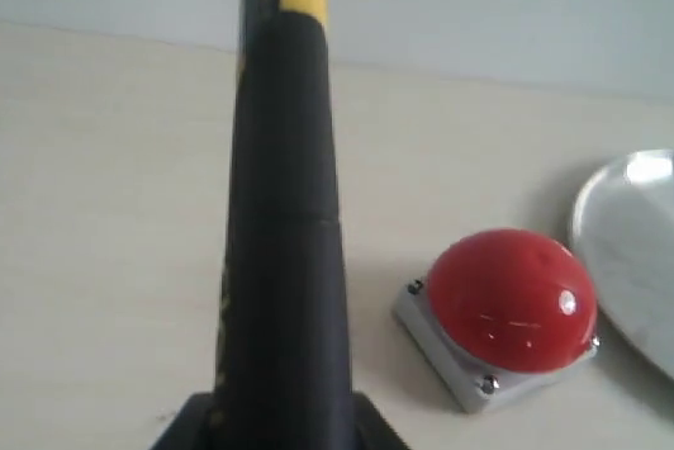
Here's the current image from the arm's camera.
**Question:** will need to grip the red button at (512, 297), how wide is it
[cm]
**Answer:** 9

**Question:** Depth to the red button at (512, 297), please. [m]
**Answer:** 0.32

